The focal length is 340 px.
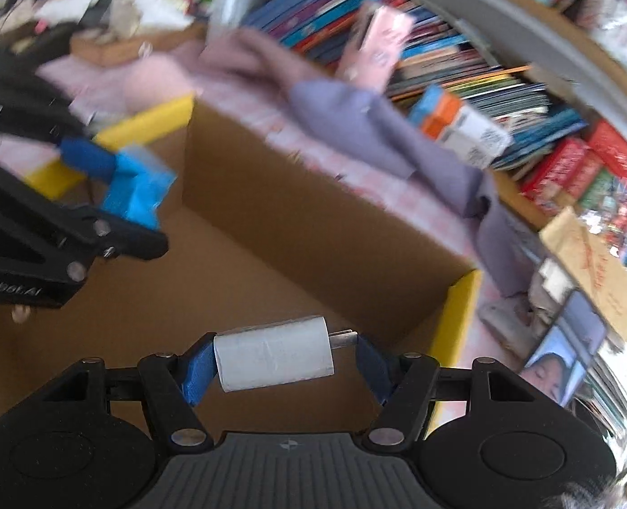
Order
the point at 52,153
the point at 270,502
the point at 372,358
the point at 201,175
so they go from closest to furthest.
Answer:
the point at 270,502
the point at 372,358
the point at 201,175
the point at 52,153

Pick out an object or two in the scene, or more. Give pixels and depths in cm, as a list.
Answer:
- white charger plug (274, 359): 12.4 cm

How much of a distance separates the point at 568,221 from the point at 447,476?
445mm

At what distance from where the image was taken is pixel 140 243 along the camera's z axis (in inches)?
5.43

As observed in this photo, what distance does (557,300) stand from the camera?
286 millimetres

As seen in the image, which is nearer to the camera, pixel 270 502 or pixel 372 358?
pixel 270 502

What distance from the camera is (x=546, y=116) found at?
40.7cm

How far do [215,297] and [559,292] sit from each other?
344 millimetres

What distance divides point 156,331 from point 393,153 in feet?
1.191

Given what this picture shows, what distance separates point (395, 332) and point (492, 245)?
0.248 m

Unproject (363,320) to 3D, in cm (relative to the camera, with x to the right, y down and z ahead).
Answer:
(4.0, 5.2, 26.0)

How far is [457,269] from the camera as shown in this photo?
0.637ft

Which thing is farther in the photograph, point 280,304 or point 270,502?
point 280,304

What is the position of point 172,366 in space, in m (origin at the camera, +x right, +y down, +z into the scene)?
(-0.042, 0.033, 0.090)

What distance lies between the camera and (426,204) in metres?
0.432

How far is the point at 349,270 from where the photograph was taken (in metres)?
0.237

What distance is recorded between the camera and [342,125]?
0.418 m

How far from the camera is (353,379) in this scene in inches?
9.68
